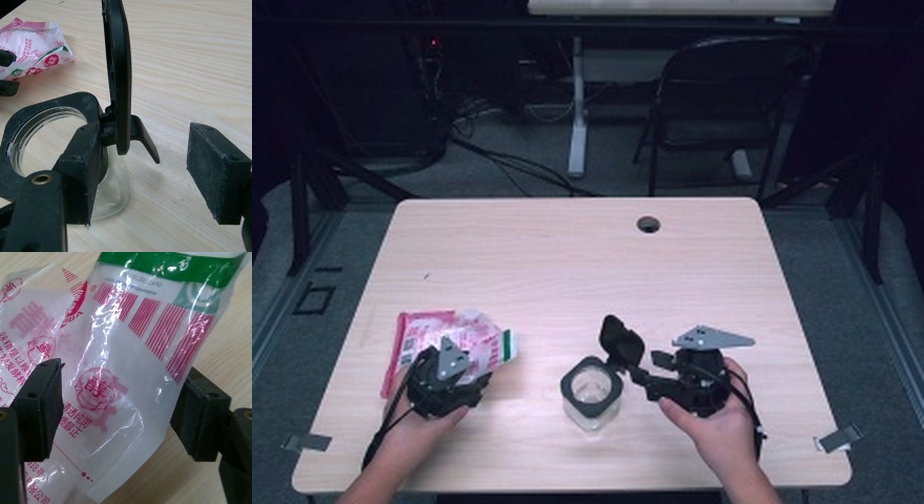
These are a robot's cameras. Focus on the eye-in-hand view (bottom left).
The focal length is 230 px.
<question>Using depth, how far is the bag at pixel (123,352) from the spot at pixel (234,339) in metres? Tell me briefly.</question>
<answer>0.08 m</answer>
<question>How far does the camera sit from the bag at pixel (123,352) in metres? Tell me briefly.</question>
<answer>0.09 m.</answer>
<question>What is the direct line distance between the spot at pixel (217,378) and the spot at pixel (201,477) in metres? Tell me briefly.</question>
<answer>Close to 0.05 m.</answer>
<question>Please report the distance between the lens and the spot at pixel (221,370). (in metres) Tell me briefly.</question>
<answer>0.13 m from the camera.</answer>
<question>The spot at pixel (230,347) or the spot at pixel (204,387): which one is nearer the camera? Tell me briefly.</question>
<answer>The spot at pixel (204,387) sits closer.</answer>
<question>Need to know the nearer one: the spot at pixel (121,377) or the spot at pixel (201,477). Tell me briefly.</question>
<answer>The spot at pixel (121,377).</answer>
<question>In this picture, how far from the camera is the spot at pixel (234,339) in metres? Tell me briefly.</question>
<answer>That's 0.14 m.</answer>
